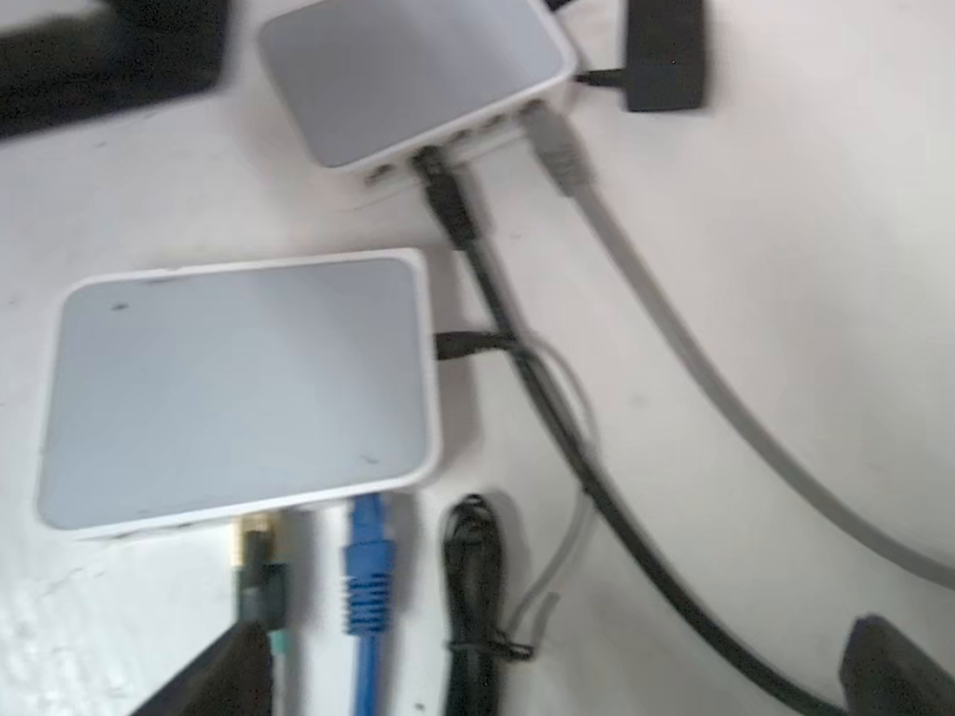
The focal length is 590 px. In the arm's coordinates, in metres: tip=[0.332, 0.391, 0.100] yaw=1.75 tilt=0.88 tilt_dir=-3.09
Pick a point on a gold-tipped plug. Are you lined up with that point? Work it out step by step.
Gold-tipped plug: at (259, 567)
Where the gripper would land, going straight down: (508, 615)
Offset right in the image ≈ -0.069 m
Offset up in the image ≈ 0.012 m
Image right, in the arm's axes = (cos(yaw), sin(yaw)) = (cos(1.75), sin(1.75)) = (-0.178, 0.984)
Image up, in the arm's axes = (-sin(yaw), cos(yaw)) = (-0.984, -0.178)
Move = offset right × image right + offset up × image up = -0.069 × (-0.178, 0.984) + 0.012 × (-0.984, -0.178) = (0.000, -0.070) m
Goal = tip + move = (0.332, 0.391) + (0.000, -0.070) = (0.332, 0.321) m
Distance to move = √(0.000² + (-0.070)²) = 0.070 m
Lined up (within 0.02 m)? 0.070 ≥ 0.02, so no
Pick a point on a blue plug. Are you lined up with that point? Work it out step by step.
Blue plug: at (370, 558)
Where the gripper would land, going straight down: (508, 615)
Offset right in the image ≈ -0.040 m
Offset up in the image ≈ 0.014 m
Image right, in the arm's axes = (cos(yaw), sin(yaw)) = (cos(1.75), sin(1.75)) = (-0.178, 0.984)
Image up, in the arm's axes = (-sin(yaw), cos(yaw)) = (-0.984, -0.178)
Move = offset right × image right + offset up × image up = -0.040 × (-0.178, 0.984) + 0.014 × (-0.984, -0.178) = (-0.007, -0.042) m
Goal = tip + move = (0.332, 0.391) + (-0.007, -0.042) = (0.325, 0.349) m
Distance to move = √((-0.007)² + (-0.042)²) = 0.043 m
Lined up (within 0.02 m)? 0.043 ≥ 0.02, so no
